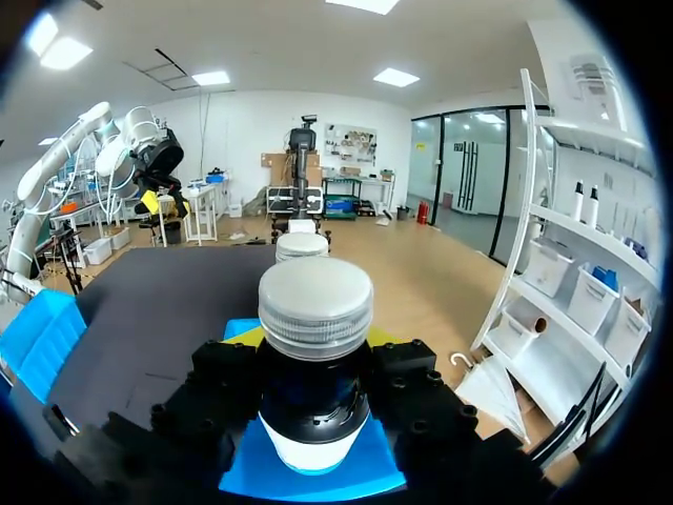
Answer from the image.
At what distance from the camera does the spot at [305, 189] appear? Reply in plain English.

The distance between the lens and the spot at [305, 189] is 8.3 feet.

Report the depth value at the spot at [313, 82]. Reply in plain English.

The distance from the camera to the spot at [313, 82] comes out to 10.8 feet.

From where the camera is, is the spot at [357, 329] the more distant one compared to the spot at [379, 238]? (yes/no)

No.

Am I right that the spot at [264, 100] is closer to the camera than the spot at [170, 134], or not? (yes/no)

No.

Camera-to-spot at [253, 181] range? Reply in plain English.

In this image, the depth of the spot at [253, 181] is roughly 13.3 feet.

